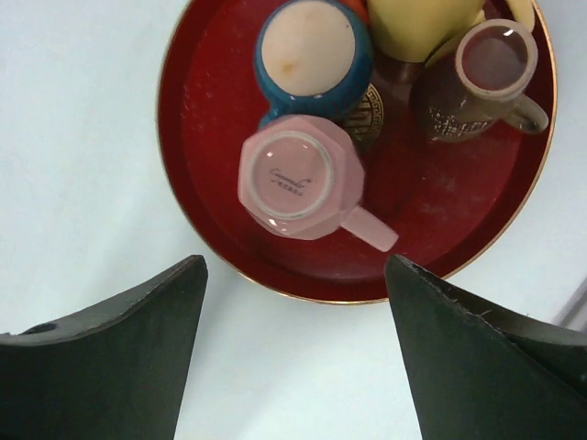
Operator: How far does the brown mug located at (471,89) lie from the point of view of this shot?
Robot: About 0.196 metres.
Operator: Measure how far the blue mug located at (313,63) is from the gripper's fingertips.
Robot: About 0.147 metres straight-line.
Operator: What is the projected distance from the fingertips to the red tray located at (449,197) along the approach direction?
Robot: The red tray located at (449,197) is 0.113 metres ahead.
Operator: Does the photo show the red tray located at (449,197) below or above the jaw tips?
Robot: In the photo, the red tray located at (449,197) is above the jaw tips.
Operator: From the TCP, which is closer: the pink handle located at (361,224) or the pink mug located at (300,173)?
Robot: Closer one's the pink mug.
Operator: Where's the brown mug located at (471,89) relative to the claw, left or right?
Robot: Pretty sure it's right.
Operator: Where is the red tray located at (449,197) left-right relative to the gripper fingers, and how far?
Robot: 0.122 metres right or so.
